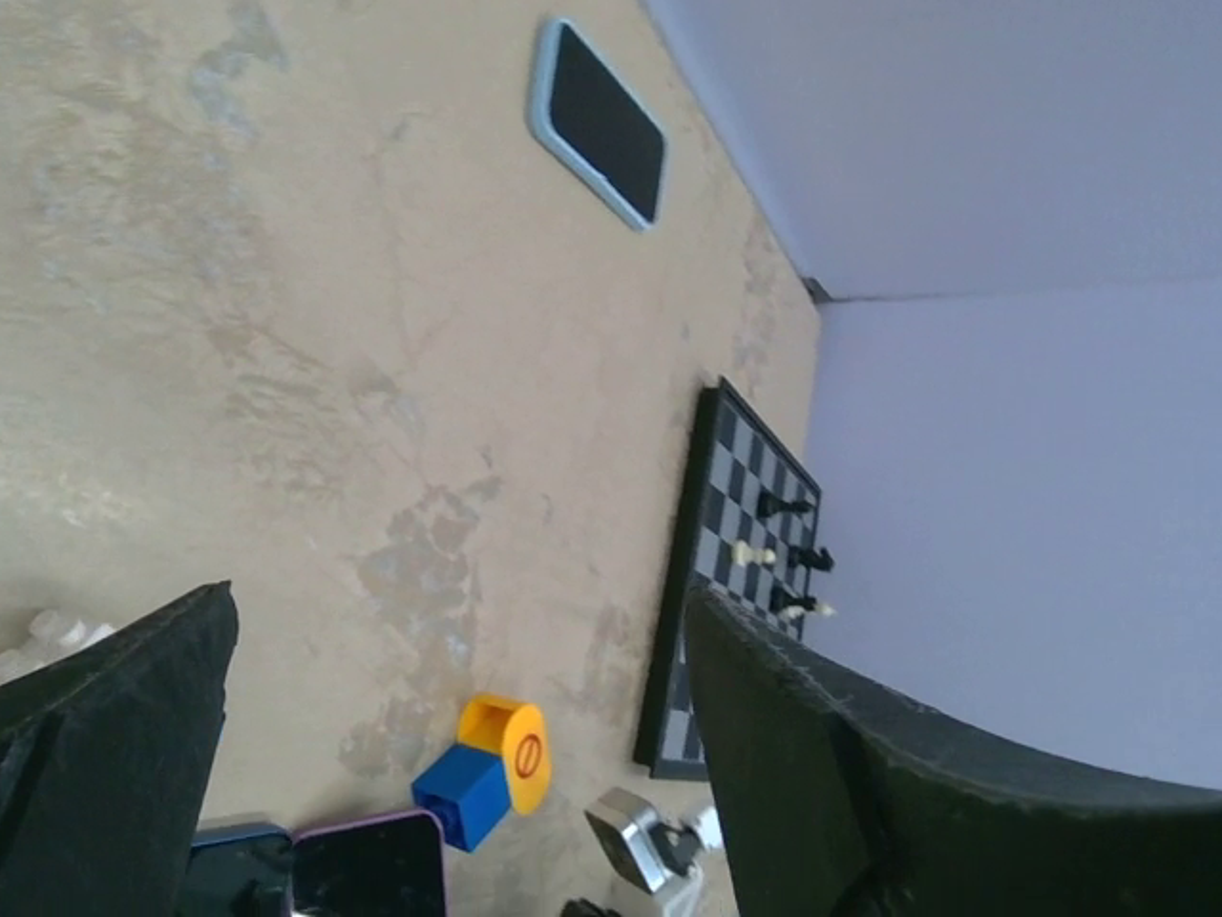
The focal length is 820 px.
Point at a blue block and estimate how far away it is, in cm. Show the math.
Position in the image: (459, 788)
Edge pixels: (436, 760), (496, 824)
Span in pixels = sqrt((496 - 436)**2 + (824 - 760)**2) = 88 px
Real span ~ 4.4 cm
Depth = focal length * real span / span in pixels = 820 * 4.4 / 88 = 41.0 cm
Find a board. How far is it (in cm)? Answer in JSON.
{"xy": [741, 463], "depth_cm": 70.9}
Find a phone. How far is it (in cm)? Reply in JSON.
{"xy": [594, 128], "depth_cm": 51.0}
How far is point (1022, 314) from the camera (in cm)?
86.9
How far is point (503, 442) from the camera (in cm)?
46.6
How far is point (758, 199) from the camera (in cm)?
80.4
